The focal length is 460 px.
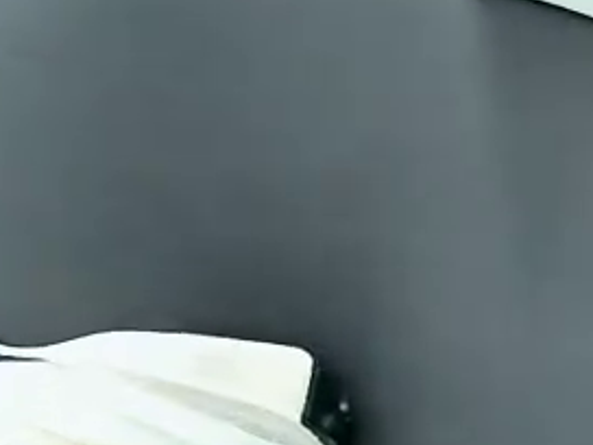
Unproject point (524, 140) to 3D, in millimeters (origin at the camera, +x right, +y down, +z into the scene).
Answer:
(83, -35, 158)

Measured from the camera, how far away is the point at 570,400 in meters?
0.140

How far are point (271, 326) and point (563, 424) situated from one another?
11.5 cm

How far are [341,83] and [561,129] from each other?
87 mm

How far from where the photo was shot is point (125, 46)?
16.0 centimetres

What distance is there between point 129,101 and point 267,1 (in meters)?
0.063

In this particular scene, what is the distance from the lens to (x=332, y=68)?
160 mm

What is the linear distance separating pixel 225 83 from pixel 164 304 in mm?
78

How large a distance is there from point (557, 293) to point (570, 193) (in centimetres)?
4.0

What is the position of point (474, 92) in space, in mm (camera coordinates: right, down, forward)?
(64, -52, 160)

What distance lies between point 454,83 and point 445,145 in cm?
2.6

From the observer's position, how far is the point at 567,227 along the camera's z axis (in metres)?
0.152

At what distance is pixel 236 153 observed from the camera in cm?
15.3

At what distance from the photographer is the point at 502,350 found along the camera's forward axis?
14.3 centimetres

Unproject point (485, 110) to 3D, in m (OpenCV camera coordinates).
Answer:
(0.068, -0.045, 0.159)

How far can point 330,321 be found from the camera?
0.143m

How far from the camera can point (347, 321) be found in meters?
0.143

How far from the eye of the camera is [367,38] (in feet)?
0.534
